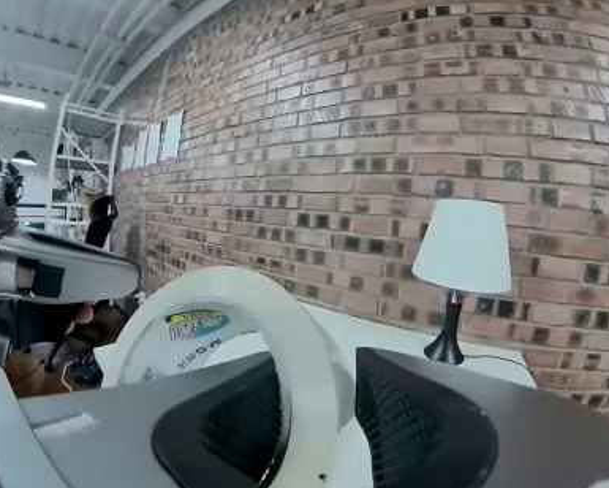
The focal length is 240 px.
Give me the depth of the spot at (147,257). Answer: Around 151.2 cm.
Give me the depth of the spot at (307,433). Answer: Around 7.0 cm.
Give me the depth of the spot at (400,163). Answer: Around 61.2 cm.
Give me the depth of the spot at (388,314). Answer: Around 65.2 cm.
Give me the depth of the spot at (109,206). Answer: Around 139.5 cm.
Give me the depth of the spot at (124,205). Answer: Around 180.2 cm.
